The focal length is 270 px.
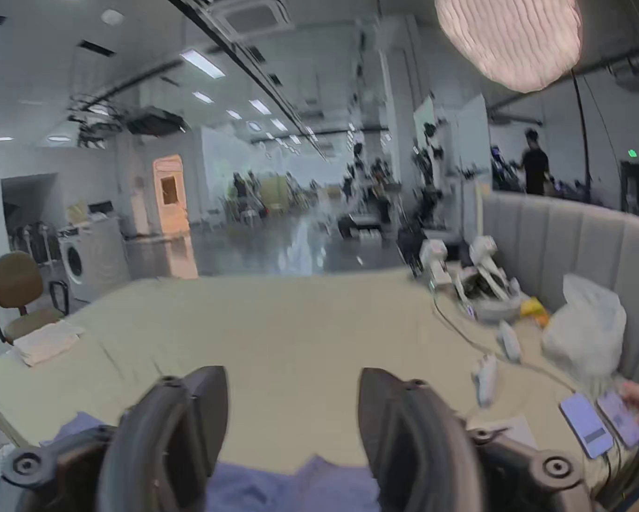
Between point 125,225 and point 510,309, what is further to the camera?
point 125,225

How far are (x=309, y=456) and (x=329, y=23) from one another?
7.471 meters

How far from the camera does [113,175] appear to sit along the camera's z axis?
602.0cm

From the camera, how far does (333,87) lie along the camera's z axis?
7.075 metres

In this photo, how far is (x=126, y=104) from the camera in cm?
536.9

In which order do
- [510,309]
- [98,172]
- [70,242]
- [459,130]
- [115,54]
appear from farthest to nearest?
[98,172]
[115,54]
[459,130]
[70,242]
[510,309]

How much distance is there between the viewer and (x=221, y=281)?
1254 mm

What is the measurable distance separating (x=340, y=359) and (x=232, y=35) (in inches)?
162.67

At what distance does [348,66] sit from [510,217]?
8079 mm

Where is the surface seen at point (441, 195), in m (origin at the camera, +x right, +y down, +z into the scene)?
(1.324, -0.641, 2.650)

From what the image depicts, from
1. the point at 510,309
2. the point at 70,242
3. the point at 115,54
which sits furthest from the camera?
the point at 115,54

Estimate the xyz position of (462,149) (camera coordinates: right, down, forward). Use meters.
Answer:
(1.871, -1.359, 2.952)

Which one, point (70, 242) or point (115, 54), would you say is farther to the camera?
point (115, 54)

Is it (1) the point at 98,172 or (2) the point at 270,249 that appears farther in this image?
(1) the point at 98,172

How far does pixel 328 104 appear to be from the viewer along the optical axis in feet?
23.835

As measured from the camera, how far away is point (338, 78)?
6.946 m

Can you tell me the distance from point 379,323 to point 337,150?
23.998ft

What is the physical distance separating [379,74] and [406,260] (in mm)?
5969

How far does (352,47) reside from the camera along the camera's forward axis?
5.894 metres

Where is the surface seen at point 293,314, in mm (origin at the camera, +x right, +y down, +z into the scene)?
(-88, 199, 880)

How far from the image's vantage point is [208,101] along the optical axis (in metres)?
6.522

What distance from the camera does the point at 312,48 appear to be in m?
5.865

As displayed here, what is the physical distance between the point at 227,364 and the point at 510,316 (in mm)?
822
